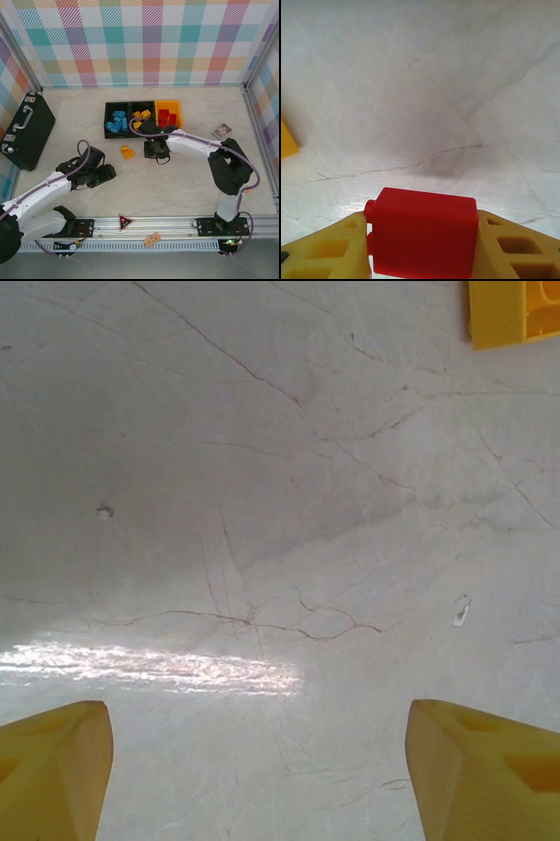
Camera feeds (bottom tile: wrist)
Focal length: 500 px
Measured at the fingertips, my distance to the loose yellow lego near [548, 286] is 15.0 centimetres.
